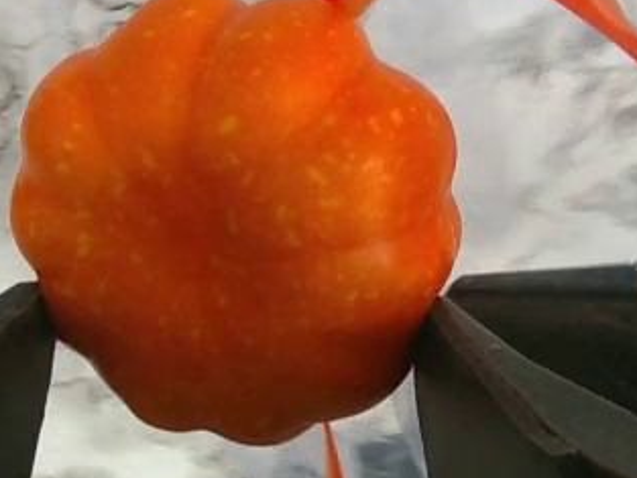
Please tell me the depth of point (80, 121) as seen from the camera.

0.127 metres

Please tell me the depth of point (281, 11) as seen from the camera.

0.124 metres

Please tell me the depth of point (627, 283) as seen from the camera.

0.162 metres

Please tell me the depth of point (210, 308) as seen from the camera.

0.128 metres

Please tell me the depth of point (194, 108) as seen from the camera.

0.120 metres

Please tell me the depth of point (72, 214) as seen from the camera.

0.130 metres

